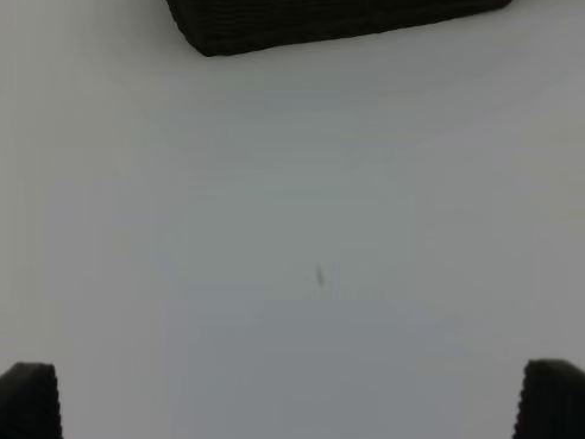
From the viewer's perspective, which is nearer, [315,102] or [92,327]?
[92,327]

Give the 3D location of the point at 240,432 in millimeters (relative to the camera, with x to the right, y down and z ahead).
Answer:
(-26, 105, 359)

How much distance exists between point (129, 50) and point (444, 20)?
228 mm

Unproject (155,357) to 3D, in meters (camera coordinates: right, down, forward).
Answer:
(-0.073, 0.073, 0.382)

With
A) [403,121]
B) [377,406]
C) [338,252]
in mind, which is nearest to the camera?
[377,406]

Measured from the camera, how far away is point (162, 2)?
1.790 feet

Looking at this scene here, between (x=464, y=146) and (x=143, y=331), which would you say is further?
(x=464, y=146)

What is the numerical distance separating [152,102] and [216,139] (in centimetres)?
5.7

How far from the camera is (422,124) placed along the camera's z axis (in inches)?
18.48

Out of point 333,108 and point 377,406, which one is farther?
point 333,108

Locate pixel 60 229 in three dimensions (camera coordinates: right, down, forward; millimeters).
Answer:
(-139, 6, 430)

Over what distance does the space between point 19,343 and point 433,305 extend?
22.4cm

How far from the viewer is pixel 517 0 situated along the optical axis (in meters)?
0.538

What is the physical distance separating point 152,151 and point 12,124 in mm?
101

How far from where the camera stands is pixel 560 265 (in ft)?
1.347

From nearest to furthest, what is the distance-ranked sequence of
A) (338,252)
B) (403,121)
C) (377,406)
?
(377,406) < (338,252) < (403,121)

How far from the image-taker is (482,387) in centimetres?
37.1

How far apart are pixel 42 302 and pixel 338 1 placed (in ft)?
0.882

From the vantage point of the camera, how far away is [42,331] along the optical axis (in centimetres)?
39.1

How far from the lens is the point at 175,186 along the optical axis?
446 mm

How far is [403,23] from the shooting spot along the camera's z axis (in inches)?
20.30

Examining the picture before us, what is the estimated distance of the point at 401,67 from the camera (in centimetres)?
50.0

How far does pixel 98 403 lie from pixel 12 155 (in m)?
0.185
